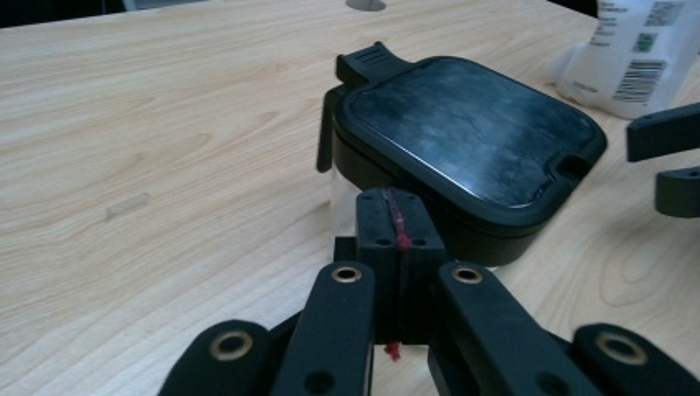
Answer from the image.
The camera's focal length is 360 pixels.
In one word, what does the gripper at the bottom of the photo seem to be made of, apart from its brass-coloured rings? Plastic
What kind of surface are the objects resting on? A light wood-grain tabletop
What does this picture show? A black gripper is in front of a container with a dark, glossy lid on a table, with a white package carrying printed labels behind it and part of another black gripper at the right.
So how much further back is the spot at 142,207 than the spot at 591,160, then? Give it in centimetres. Around 7.2 cm
